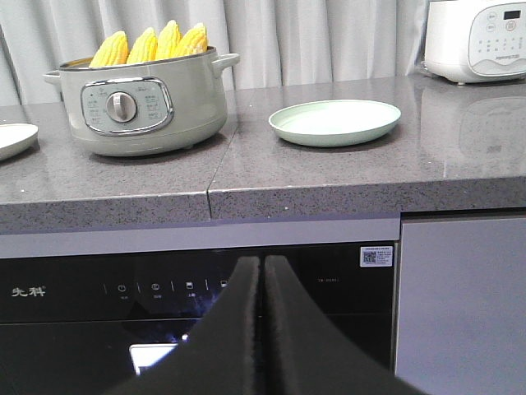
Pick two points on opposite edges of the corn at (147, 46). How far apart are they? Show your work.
Physical span ≈ 4.0 cm
Edge pixels: (133, 44), (156, 48)
Apparent span = √((156 - 133)² + (48 - 44)²) = 23 px
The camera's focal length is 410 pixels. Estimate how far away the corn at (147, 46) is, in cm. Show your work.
Distance = focal length × physical span / apparent span = 410 × 4.0 / 23 = 71.3 cm
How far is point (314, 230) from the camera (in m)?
0.503
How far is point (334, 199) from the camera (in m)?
0.468
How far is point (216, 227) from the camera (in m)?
0.507
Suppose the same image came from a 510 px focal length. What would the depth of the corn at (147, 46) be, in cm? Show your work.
Distance = focal length × physical span / apparent span = 510 × 4.0 / 23 = 88.7 cm
